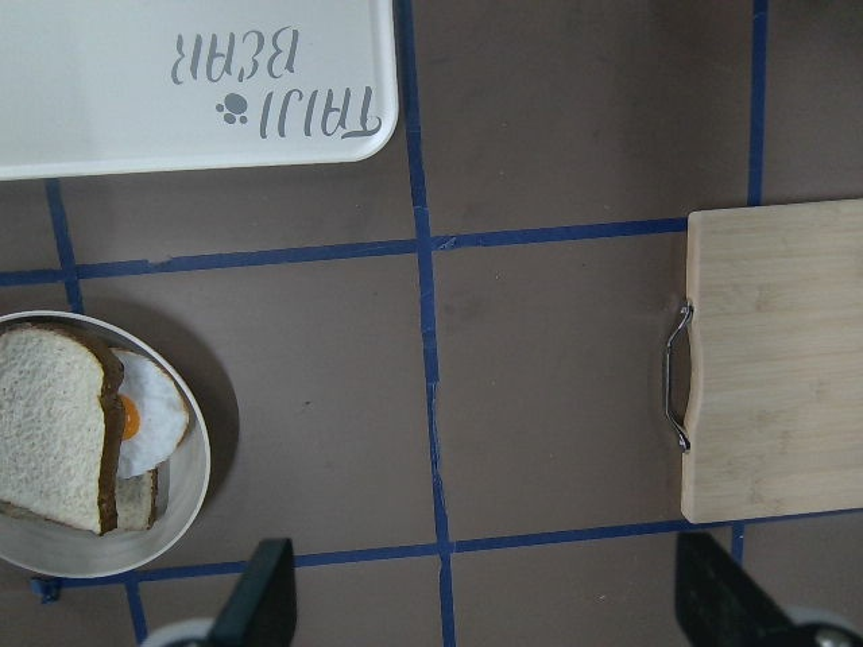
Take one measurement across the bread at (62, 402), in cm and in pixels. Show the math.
Real size ≈ 13.6 cm
Opposite edges: (62, 325), (62, 522)
Size in the image = 522 - 325 = 197 px
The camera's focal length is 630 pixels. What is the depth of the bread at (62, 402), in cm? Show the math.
Distance = focal length × real size / size in the image = 630 × 13.6 / 197 = 43.5 cm
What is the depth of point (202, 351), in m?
0.446
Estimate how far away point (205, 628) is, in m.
0.493
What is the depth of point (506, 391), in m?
0.463
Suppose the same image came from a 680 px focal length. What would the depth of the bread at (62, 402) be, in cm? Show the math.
Distance = focal length × real size / size in the image = 680 × 13.6 / 197 = 46.9 cm
